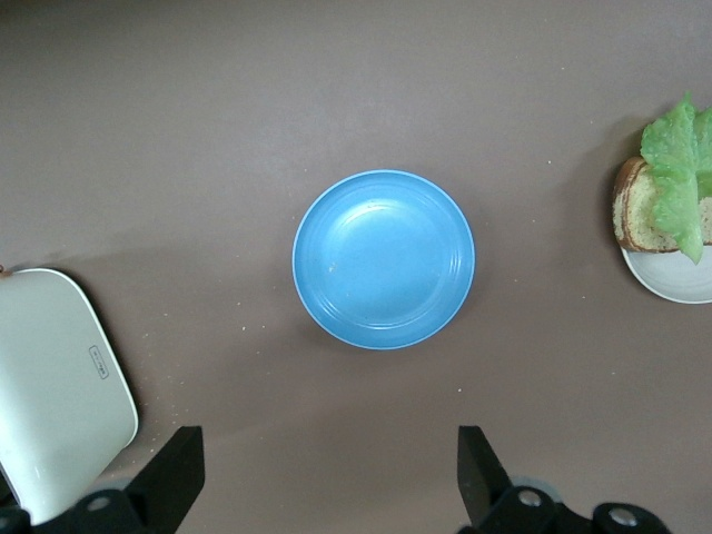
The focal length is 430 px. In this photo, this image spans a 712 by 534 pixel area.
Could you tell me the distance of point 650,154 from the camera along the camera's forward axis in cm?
42.9

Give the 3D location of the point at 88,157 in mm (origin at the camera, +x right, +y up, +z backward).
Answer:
(-292, 123, -461)

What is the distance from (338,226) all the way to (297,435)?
264mm

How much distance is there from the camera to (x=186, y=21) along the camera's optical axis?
43.9cm

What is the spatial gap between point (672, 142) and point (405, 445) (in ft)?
1.459

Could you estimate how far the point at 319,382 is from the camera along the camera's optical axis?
0.518 meters

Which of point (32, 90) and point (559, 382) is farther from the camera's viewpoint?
point (559, 382)

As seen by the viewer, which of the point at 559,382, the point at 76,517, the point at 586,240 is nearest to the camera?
the point at 76,517

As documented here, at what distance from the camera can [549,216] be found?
19.20 inches

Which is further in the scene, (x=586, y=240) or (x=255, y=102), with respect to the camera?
(x=586, y=240)

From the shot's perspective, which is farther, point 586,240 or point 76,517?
point 586,240

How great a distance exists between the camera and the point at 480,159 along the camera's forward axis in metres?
0.474

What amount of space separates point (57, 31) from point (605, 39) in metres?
0.571

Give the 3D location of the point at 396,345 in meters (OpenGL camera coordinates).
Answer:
(0.042, -0.084, -0.490)

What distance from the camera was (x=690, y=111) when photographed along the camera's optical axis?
1.396ft

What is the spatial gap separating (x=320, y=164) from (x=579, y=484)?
52.0cm

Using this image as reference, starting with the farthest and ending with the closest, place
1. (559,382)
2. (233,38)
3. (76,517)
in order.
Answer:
(559,382), (233,38), (76,517)

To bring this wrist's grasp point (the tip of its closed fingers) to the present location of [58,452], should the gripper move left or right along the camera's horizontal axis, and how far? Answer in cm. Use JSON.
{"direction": "left", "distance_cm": 25.6}

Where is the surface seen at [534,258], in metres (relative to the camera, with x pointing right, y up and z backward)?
(0.202, 0.015, -0.497)

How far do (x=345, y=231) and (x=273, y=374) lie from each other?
7.57 inches

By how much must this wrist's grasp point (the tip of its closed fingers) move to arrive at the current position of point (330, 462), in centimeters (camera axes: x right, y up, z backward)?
(-2.6, -17.7, -37.5)

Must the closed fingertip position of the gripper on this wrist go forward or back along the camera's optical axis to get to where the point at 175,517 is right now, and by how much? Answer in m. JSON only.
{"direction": "back", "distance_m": 0.036}

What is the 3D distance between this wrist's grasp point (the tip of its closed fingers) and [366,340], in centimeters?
32.7

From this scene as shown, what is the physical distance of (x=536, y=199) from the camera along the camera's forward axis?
484 mm

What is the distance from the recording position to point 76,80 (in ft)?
1.465

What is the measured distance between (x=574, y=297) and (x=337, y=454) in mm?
346

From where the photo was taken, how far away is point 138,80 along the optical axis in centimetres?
44.8
